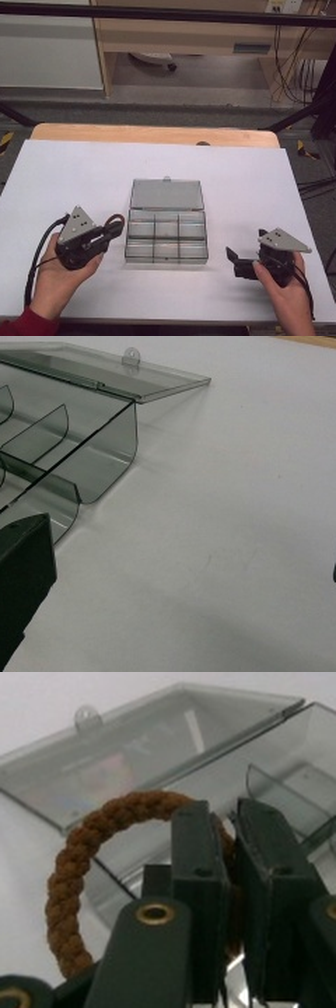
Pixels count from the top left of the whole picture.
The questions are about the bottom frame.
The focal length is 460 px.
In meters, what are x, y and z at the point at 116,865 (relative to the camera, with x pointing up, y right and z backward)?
(-0.013, -0.027, -0.247)

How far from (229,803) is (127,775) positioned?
2.71 inches

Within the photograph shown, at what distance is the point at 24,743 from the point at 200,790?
14.1cm

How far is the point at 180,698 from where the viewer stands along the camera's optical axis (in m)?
0.366

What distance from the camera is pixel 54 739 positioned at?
1.053 ft

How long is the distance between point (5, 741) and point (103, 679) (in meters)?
0.111

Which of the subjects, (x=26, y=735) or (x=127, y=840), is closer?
(x=127, y=840)

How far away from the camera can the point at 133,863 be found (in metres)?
0.248

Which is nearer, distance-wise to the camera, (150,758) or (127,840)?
(127,840)

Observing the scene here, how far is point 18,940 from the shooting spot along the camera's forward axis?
8.47 inches

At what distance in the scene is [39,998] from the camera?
60 millimetres

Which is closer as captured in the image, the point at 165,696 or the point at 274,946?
the point at 274,946

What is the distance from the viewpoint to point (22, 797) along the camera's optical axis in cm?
28.1

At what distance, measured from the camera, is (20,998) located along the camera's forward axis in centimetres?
6.0

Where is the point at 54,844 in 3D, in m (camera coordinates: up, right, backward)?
(-0.002, -0.062, -0.256)

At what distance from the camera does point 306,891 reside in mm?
76

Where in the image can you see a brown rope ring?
(91,867)

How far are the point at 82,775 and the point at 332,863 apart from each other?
161 millimetres
